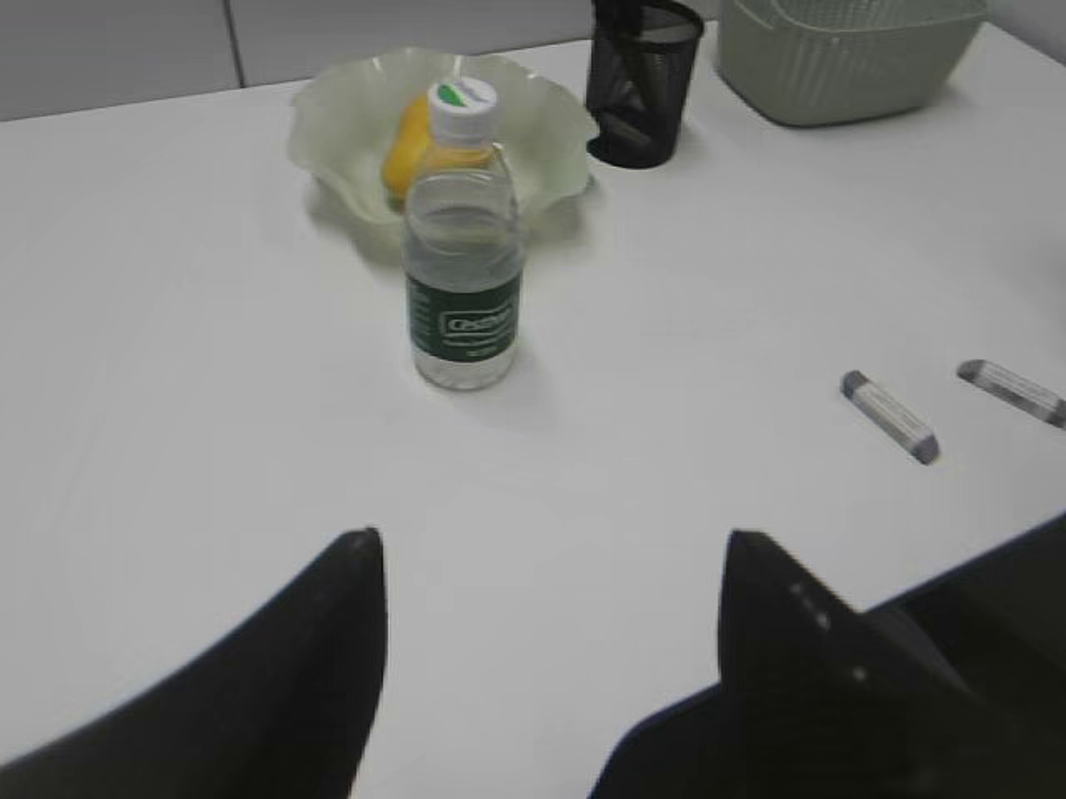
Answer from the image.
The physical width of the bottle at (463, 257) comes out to 5.5 cm.
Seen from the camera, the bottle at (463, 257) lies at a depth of 39.4 cm.
